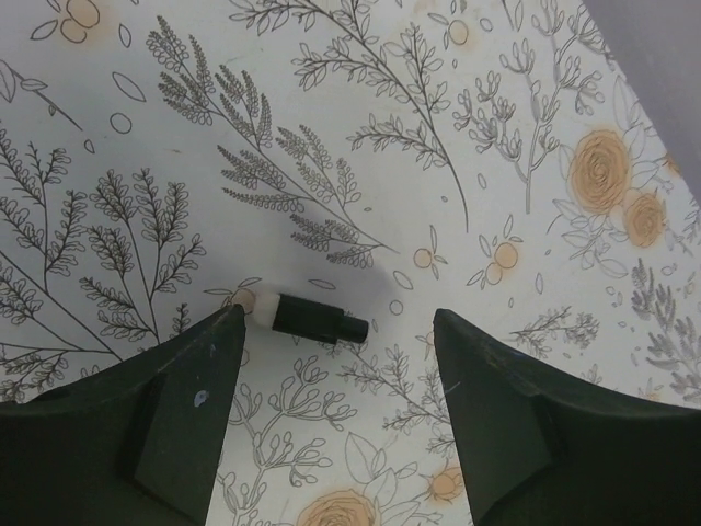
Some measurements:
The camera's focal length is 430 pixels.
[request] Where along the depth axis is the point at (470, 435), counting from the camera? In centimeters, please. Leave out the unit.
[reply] 10.8
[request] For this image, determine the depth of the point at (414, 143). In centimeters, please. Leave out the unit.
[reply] 16.7
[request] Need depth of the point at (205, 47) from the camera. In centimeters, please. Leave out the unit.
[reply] 13.8
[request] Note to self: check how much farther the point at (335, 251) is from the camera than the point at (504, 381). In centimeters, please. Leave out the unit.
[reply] 7.6
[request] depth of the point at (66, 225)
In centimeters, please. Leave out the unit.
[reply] 13.1
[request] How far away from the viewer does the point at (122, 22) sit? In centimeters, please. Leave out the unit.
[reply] 12.9
